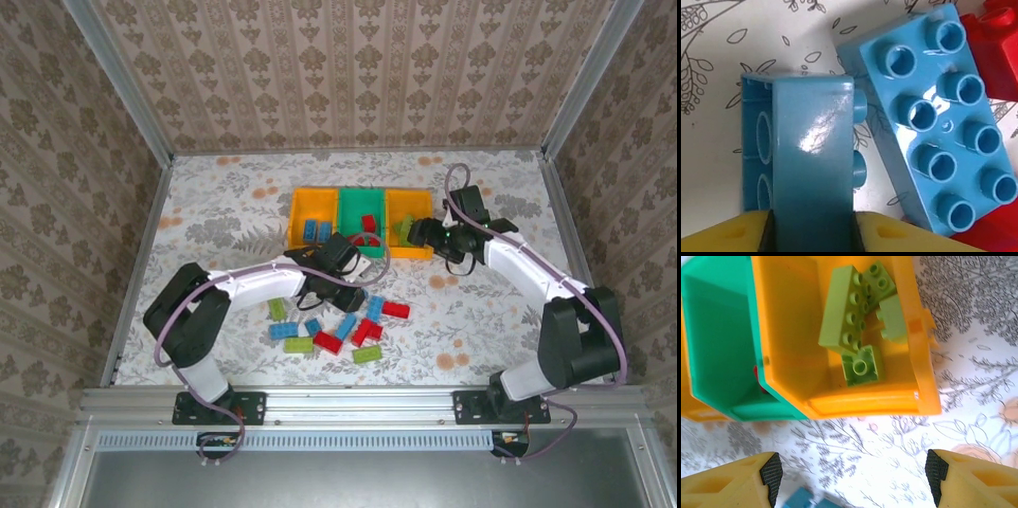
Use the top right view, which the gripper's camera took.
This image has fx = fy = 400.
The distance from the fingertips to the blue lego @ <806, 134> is 2.5 cm.
